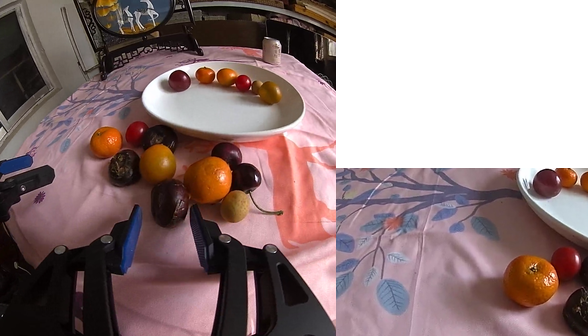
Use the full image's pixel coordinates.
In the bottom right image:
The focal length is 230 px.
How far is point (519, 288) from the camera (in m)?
0.178
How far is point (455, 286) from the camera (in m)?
0.203
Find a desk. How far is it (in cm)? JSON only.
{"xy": [450, 251], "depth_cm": 23.0}
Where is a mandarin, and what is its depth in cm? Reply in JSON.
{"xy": [530, 285], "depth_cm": 17.5}
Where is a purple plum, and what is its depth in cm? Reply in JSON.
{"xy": [547, 182], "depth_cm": 28.0}
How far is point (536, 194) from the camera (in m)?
0.294
